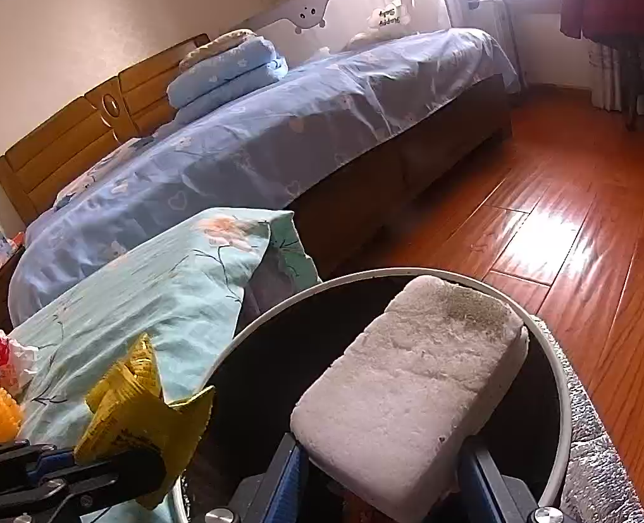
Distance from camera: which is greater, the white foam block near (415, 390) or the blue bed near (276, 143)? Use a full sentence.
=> Ranking the white foam block near (415, 390) and the blue bed near (276, 143) by depth, the farther comes out as the blue bed.
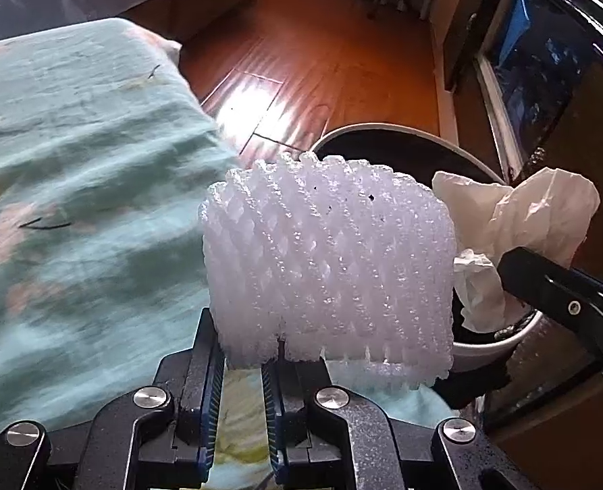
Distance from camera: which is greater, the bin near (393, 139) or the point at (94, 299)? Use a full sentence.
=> Ranking the bin near (393, 139) and the point at (94, 299) by depth, the farther comes out as the bin near (393, 139).
